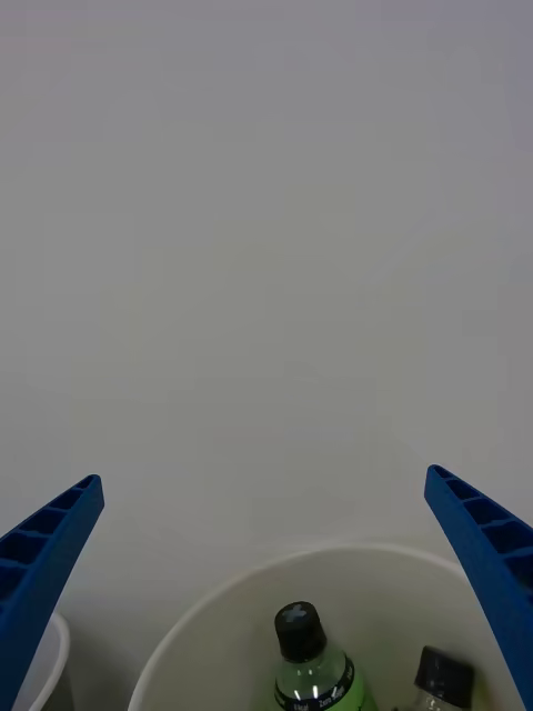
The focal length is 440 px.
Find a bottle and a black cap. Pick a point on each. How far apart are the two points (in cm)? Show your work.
Bottle: pixel (310, 670), depth ≈ 26.3 cm
Black cap: pixel (300, 633), depth ≈ 27.1 cm
Gap across the image ≈ 1.8 cm
Depth gap = 27.1 - 26.3 = 0.8 cm
Straight-line distance = √(gap across the image² + depth gap²) = √(1.8² + 0.8²) = 2.0 cm
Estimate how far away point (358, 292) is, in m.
0.288
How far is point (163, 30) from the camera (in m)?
0.289
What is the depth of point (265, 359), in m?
0.300
